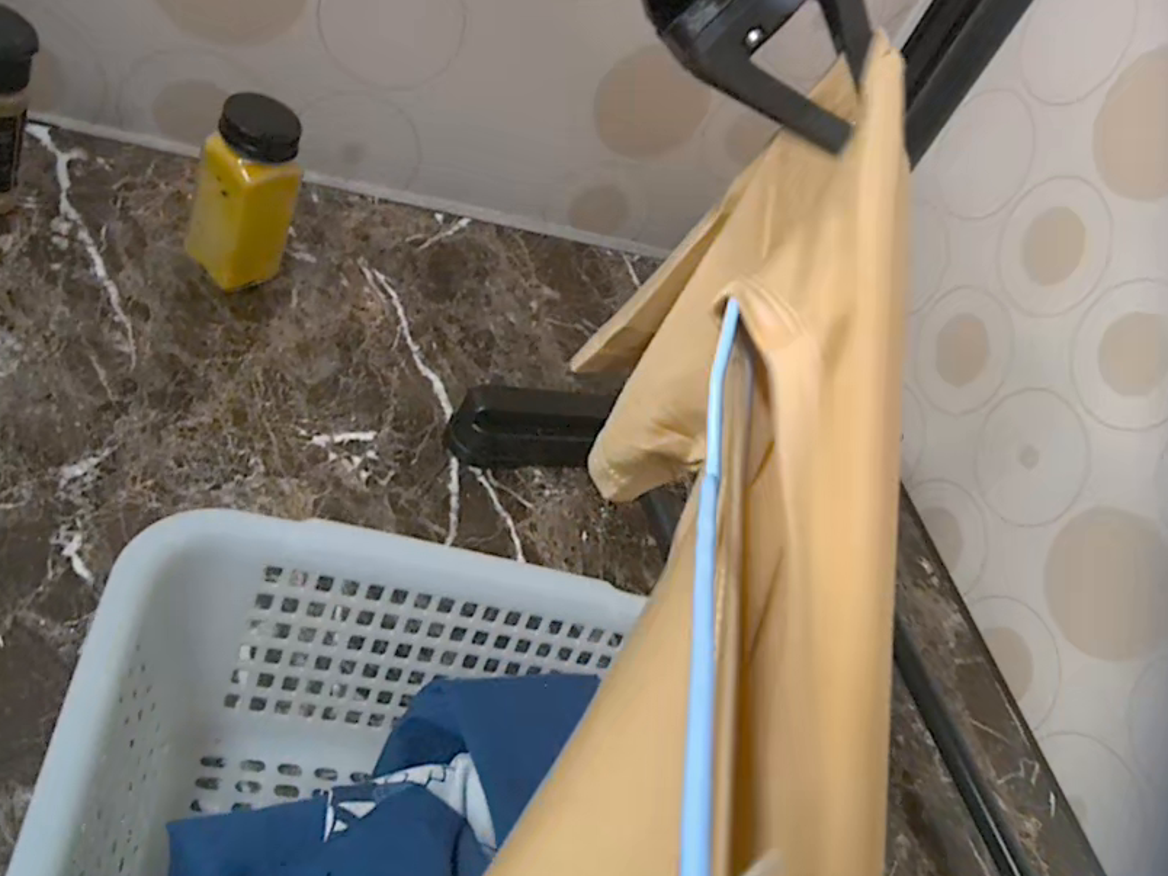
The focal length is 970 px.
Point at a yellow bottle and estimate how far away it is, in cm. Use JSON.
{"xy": [243, 208], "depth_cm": 56.0}
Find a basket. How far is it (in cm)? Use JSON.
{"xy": [272, 632], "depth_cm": 41.1}
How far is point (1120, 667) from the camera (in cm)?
70.2
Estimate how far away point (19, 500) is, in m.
0.458
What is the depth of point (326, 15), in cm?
69.0
